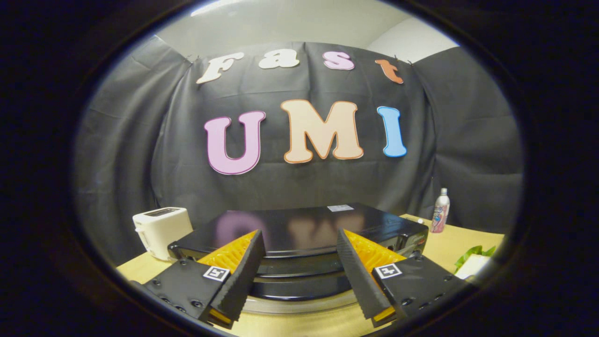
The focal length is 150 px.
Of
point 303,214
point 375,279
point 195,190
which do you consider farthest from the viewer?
point 195,190

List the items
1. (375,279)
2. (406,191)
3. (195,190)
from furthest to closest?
(406,191) > (195,190) > (375,279)

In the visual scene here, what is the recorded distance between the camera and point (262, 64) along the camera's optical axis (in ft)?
1.956

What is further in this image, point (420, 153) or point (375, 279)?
point (420, 153)

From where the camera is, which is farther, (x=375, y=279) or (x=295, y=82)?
(x=295, y=82)

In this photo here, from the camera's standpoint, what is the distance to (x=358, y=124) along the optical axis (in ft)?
2.106

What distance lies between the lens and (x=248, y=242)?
4.69 inches

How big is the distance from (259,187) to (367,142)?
527mm

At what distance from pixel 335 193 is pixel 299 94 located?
0.534 metres

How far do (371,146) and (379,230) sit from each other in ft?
1.886

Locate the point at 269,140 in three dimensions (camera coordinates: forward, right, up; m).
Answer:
(0.607, -0.136, 0.164)

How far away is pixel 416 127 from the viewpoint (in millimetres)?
669

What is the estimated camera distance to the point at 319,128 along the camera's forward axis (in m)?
0.623

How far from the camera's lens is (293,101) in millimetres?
611

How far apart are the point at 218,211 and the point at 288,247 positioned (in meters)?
0.573

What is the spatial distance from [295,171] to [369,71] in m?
0.822

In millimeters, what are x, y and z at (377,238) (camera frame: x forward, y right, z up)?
(151, 89, -86)

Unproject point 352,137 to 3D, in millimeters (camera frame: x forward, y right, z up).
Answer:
(638, 220, 189)

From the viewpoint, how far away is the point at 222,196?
0.593 meters

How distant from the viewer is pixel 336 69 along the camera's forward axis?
0.629m

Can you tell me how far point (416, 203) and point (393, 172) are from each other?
0.931ft

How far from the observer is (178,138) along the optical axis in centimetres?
56.7
